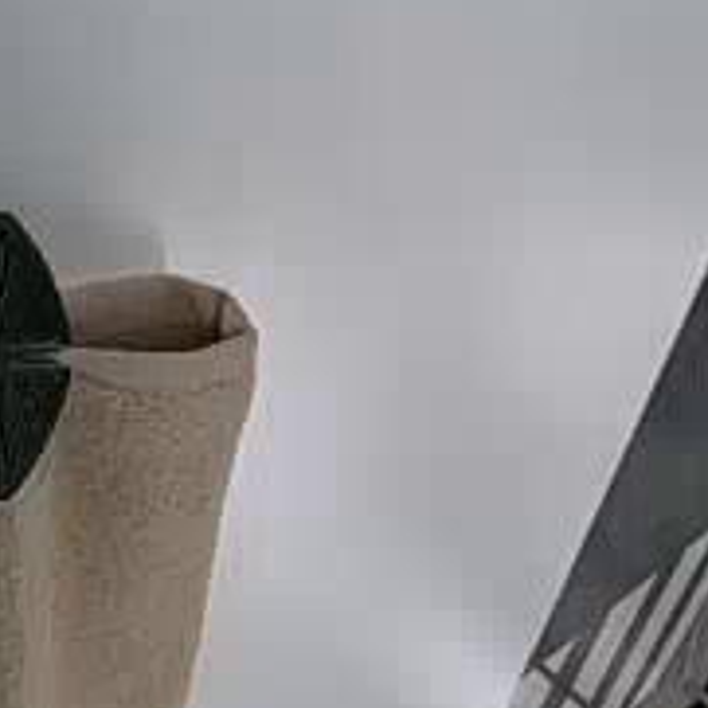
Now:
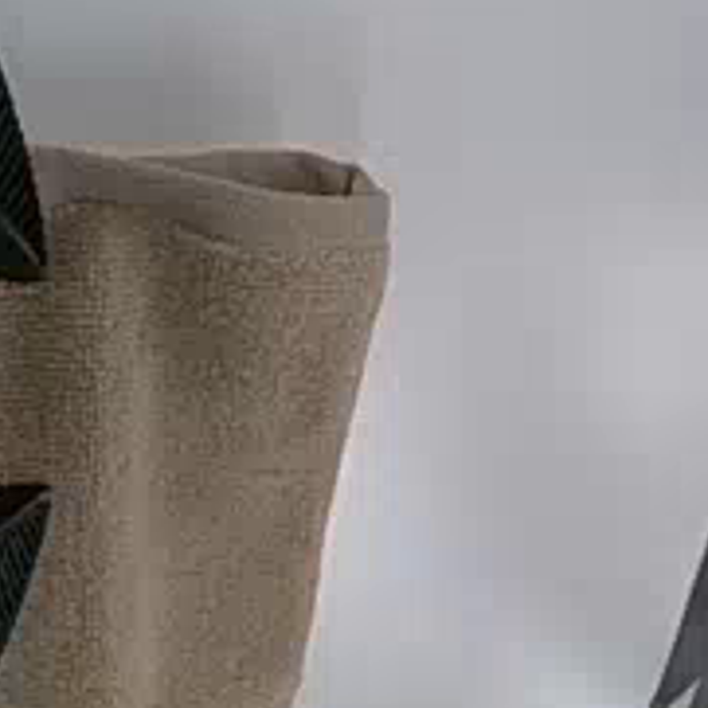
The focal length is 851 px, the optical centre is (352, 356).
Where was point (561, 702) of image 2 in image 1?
[443, 669]
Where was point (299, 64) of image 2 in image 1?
[271, 147]
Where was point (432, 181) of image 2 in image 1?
[375, 242]
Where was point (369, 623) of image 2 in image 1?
[284, 604]
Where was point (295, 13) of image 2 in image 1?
[273, 106]
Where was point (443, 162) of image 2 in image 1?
[387, 226]
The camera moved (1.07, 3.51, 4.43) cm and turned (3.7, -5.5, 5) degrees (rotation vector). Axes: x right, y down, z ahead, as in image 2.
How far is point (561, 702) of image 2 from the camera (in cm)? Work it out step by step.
Same point in image 1: (443, 669)
Lens distortion: small
Corrected for the turn = (443, 669) rotated by (-3.7, 5.5, -5) degrees = (561, 726)
Parallax in y = 726 − 702 = 24 px
Pixels from centre = 726 − 356 = 370 px
Depth = (focal length × move down − pixels from centre × move ahead) ÷ parallax = (851 × 3.51 − 370 × 4.43) ÷ 24 = (2987.01 − 1639.1) ÷ 24 = 1347.91 ÷ 24 = 56.2 cm
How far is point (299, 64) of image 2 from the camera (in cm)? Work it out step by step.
Same point in image 1: (271, 147)
Lens distortion: small
Corrected for the turn = (271, 147) rotated by (-3.7, 5.5, -5) degrees = (338, 210)
Parallax in y = 210 − 64 = 146 px
Pixels from centre = 210 − 356 = -146 px
Depth = (focal length × move down − pixels from centre × move ahead) ÷ parallax = (851 × 3.51 − (-146) × 4.43) ÷ 146 = (2987.01 − (-646.78)) ÷ 146 = 3633.79 ÷ 146 = 24.9 cm
